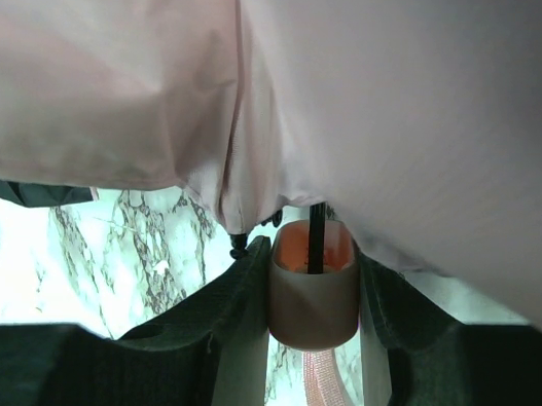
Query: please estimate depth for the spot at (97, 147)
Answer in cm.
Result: 17.4
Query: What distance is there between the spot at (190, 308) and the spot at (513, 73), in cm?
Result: 11.4
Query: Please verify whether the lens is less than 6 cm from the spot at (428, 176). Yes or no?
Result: No
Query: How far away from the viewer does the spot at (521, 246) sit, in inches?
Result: 5.5
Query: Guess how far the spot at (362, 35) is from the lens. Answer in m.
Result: 0.141
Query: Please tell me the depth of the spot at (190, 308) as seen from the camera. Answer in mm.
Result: 91
